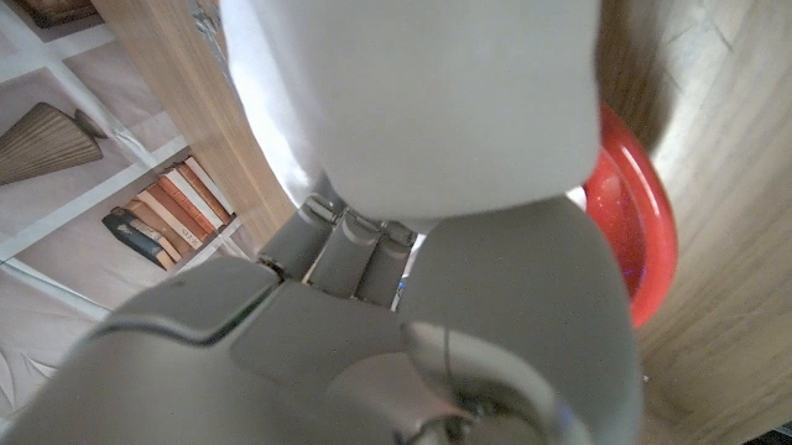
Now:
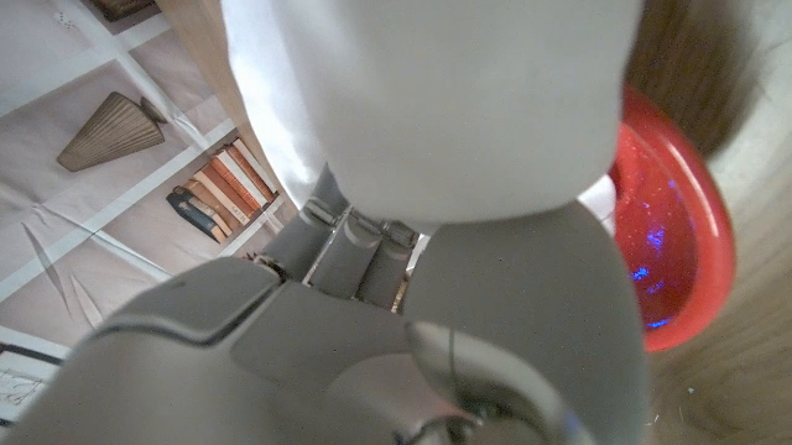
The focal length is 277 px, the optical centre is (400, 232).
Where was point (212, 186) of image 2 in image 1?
[159, 206]
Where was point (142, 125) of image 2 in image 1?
[76, 139]
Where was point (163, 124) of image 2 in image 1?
[102, 139]
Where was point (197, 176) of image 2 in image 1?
[141, 196]
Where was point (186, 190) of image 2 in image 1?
[127, 212]
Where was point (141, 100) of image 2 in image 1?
[76, 113]
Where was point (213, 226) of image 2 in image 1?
[159, 251]
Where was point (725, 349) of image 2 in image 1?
[670, 329]
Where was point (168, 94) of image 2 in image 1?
[110, 108]
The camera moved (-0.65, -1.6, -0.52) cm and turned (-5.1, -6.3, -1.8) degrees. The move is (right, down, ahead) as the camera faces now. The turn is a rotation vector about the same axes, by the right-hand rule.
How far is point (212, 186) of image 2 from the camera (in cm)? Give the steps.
Match in image 1: (159, 206)
Lens distortion: small
Without the rotation = (159, 206) rotated by (5.1, 6.3, 1.8) degrees = (207, 177)
Parallax in y = 177 - 186 = -9 px, too small to triangulate
Estimated depth ≈ 50.3 cm
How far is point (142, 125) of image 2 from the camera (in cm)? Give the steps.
Match in image 1: (76, 139)
Lens distortion: small, but non-square pixels can throw off triangulation
Estimated depth ≈ 41.7 cm
